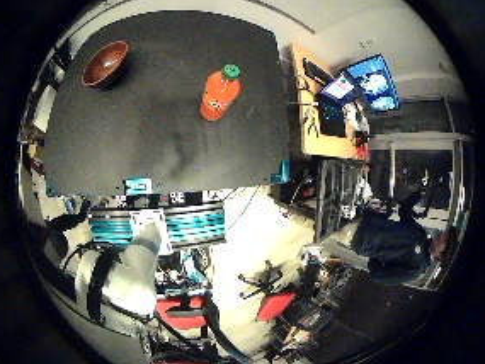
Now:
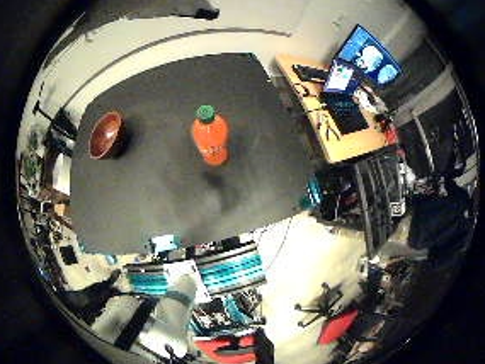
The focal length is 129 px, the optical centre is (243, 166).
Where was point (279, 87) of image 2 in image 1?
[283, 72]
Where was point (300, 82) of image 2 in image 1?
[304, 75]
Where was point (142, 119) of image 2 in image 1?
[147, 58]
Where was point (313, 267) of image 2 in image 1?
[264, 243]
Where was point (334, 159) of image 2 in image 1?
[308, 151]
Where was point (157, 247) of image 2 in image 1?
[130, 190]
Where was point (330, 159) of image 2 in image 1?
[305, 150]
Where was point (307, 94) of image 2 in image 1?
[305, 88]
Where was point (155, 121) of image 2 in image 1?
[157, 62]
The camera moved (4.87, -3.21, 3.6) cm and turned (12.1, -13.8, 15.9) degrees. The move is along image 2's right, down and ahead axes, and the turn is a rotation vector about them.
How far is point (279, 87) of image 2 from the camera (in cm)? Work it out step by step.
Same point in image 1: (283, 72)
Lens distortion: too large to triangulate
Estimated depth: about 100.5 cm
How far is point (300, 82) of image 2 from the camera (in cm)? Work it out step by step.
Same point in image 1: (304, 75)
Lens distortion: too large to triangulate
Estimated depth: about 60.1 cm
